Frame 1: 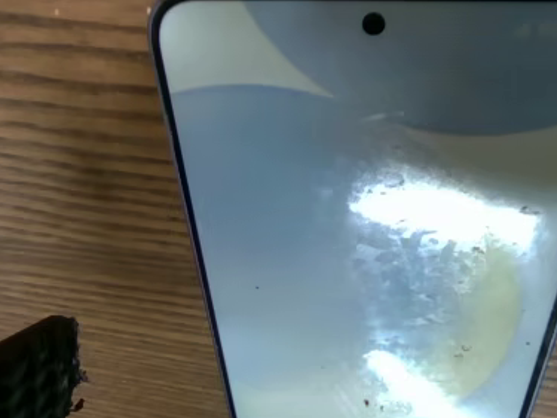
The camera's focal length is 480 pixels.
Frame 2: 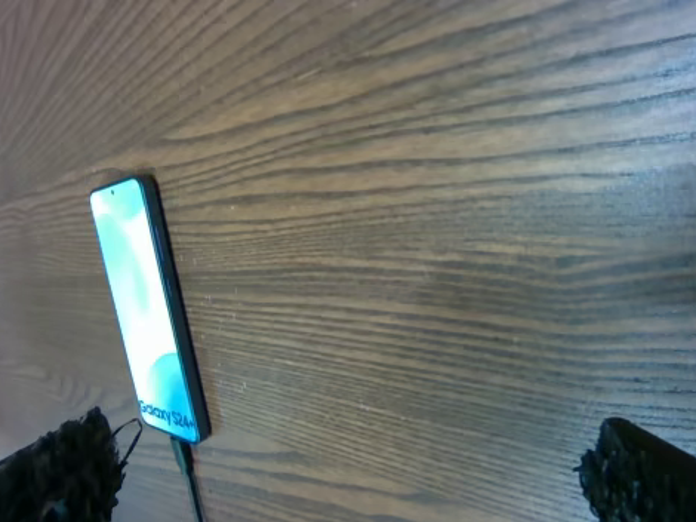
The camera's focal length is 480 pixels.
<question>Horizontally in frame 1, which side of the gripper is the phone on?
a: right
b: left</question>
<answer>a</answer>
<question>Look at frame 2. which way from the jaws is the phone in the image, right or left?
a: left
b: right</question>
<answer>a</answer>
